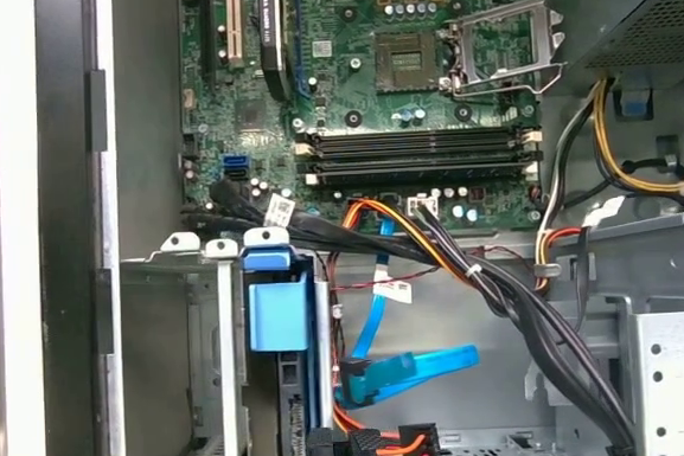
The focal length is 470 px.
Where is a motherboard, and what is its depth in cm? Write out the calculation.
Position in the image: (320, 101)
Endpoints: (181, 106), (537, 106)
Size in pixels = 537 - 181 = 356 px
Actual size ≈ 24.3 cm
Distance = focal length * actual size / size in pixels = 470 * 24.3 / 356 = 32.1 cm
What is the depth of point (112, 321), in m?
0.175
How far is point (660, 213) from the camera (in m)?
0.318
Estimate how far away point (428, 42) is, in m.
0.321
